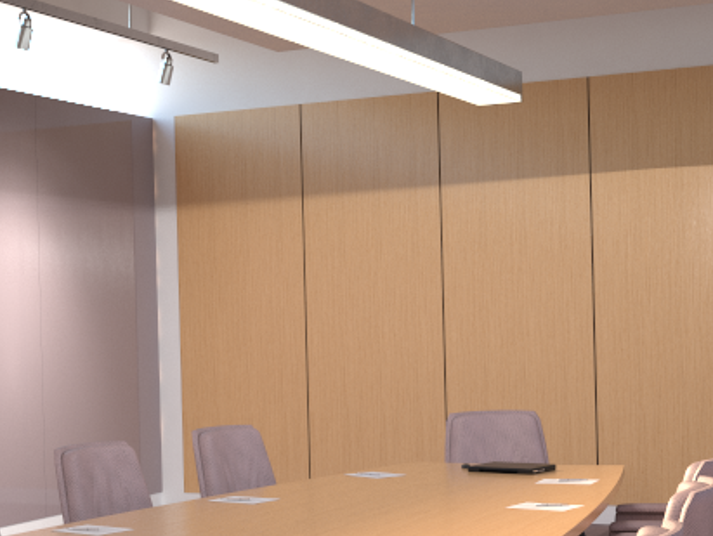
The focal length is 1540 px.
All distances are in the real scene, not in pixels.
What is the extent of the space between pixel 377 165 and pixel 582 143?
1.52 meters

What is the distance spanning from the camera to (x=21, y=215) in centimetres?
1034

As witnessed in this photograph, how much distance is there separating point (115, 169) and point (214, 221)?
0.86 m

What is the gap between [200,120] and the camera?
11792mm

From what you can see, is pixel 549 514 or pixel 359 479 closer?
pixel 549 514

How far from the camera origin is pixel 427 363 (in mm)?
11006

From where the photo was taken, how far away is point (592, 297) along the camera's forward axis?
10533mm

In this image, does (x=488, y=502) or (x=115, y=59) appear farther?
(x=115, y=59)

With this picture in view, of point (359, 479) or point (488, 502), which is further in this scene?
point (359, 479)

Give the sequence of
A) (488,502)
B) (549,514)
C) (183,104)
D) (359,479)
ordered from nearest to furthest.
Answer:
(549,514) < (488,502) < (359,479) < (183,104)

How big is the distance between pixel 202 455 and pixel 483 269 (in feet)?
14.2

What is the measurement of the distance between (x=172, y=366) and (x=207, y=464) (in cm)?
501

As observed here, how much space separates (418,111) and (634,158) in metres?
1.60

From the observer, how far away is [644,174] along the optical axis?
10.4m

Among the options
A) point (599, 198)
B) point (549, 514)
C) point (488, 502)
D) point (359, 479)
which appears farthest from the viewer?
point (599, 198)

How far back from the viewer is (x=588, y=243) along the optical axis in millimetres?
10554

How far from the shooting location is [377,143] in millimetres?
11197

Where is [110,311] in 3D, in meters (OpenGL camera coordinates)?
(-1.82, -0.32, -11.29)

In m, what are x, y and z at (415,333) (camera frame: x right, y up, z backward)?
(0.42, -0.47, -11.04)

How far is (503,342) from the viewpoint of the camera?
35.3 feet

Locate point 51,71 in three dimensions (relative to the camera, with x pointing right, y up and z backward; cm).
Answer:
(-225, 144, -1131)

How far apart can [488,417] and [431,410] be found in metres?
3.20

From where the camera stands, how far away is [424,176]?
11.0m
